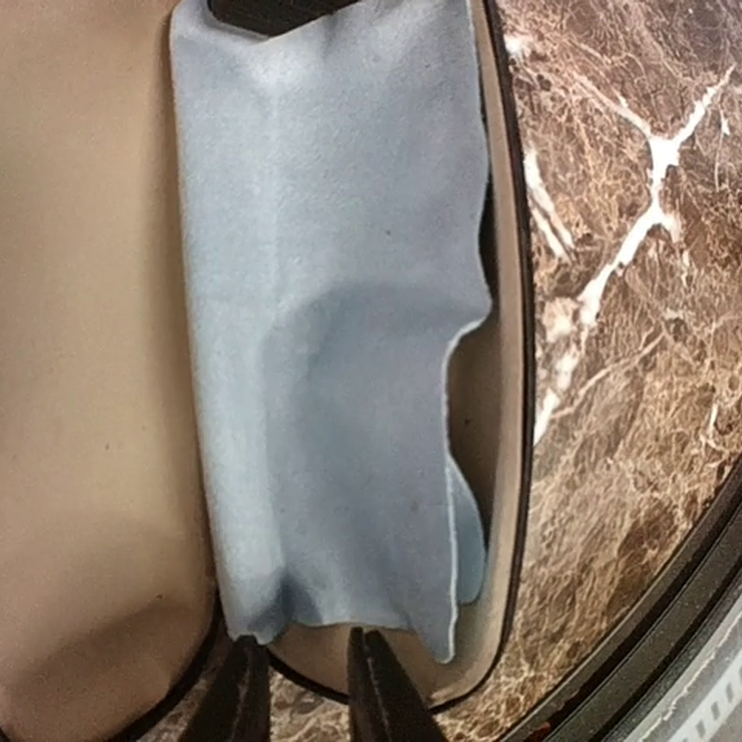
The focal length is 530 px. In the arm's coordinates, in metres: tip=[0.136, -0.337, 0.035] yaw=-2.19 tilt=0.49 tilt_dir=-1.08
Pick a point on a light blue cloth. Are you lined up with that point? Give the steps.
Light blue cloth: pixel (336, 161)
Where the gripper would land: (300, 635)
Gap right in the picture: about 0.006 m
Gap up in the picture: about 0.094 m
Picture right, in the arm's axes = (cos(yaw), sin(yaw)) = (cos(-2.19), sin(-2.19)) = (-0.580, -0.814)
Picture up, in the arm's axes = (-sin(yaw), cos(yaw)) = (0.814, -0.580)
Move = gap right * picture right + gap up * picture up = 0.006 * (-0.580, -0.814) + 0.094 * (0.814, -0.580) = (0.073, -0.059) m
Goal = tip + move = (0.136, -0.337) + (0.073, -0.059) = (0.209, -0.396) m
Length of the move = sqrt(0.073^2 + (-0.059)^2) = 0.094 m
Lined up (within 0.02 m)? 0.094 >= 0.02, so no
